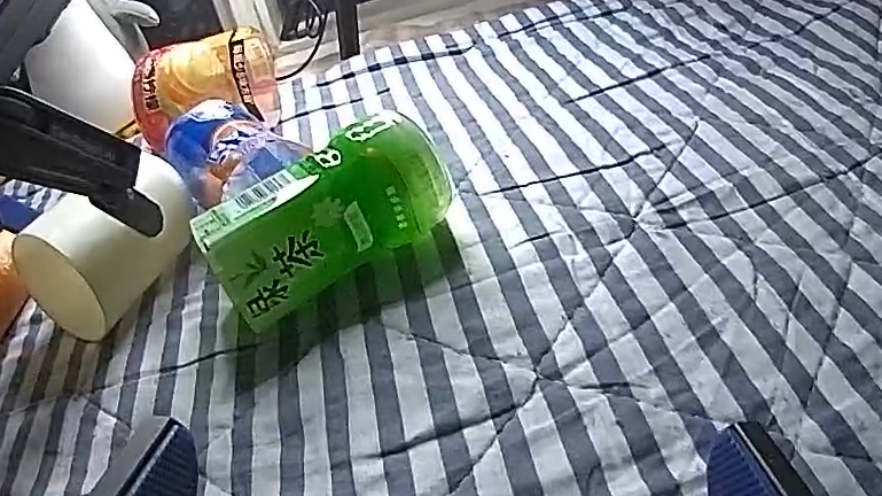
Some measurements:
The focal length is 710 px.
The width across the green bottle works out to 57 mm.
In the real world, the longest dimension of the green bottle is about 116 mm.
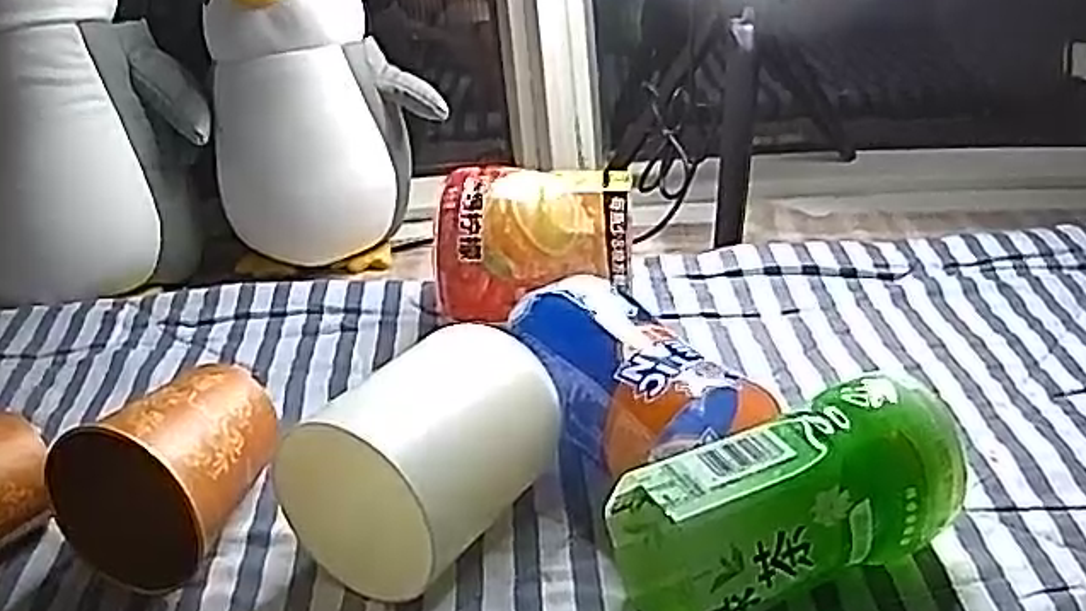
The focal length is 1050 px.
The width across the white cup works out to 67 mm.
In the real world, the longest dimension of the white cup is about 112 mm.
